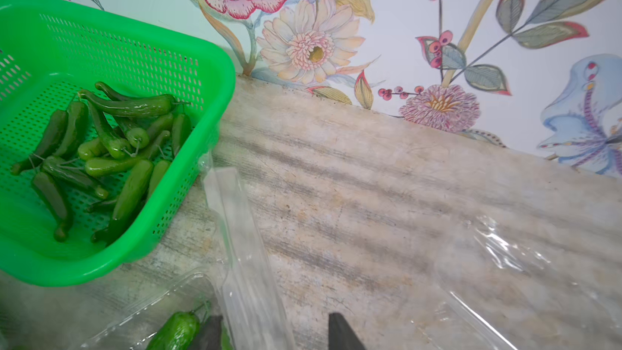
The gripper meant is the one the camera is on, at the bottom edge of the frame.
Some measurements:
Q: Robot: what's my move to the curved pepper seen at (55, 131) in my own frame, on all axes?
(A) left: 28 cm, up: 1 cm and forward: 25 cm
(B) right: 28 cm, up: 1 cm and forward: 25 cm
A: A
